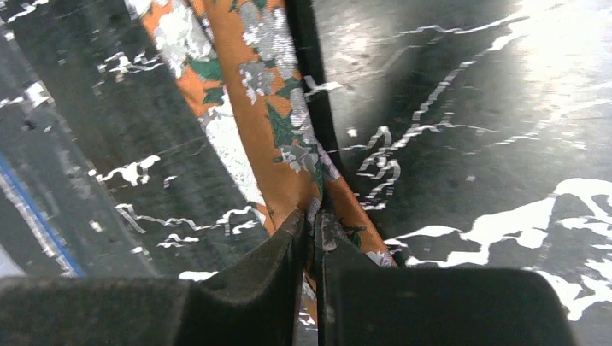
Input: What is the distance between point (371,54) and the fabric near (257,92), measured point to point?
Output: Roughly 41 mm.
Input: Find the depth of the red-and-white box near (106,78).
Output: I don't see a red-and-white box.
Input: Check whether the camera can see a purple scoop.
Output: nope
